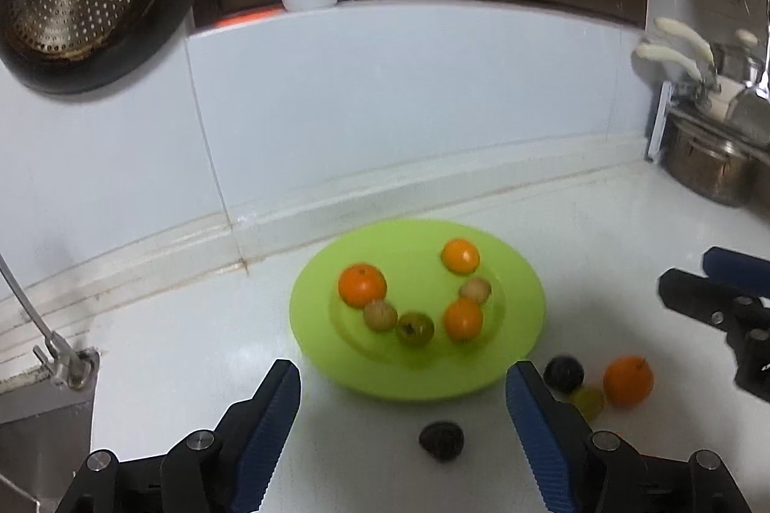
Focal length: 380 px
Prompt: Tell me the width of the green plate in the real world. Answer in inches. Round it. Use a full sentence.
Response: From the image, the width of the green plate is estimated at 8 inches.

